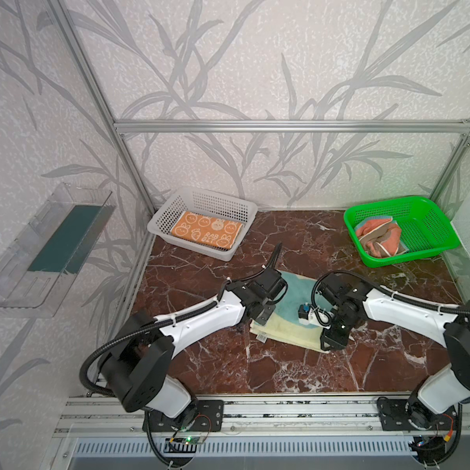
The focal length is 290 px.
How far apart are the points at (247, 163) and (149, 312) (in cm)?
63.3
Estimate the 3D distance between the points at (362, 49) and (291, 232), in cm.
65.3
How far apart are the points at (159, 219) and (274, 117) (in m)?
0.565
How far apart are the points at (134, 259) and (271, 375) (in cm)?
69.9
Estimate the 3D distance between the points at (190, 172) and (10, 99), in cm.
57.5
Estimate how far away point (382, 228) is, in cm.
113.3
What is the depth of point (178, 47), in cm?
81.1
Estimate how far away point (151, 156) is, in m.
1.075
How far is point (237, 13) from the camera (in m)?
0.749
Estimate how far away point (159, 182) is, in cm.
116.8
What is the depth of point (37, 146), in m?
0.686
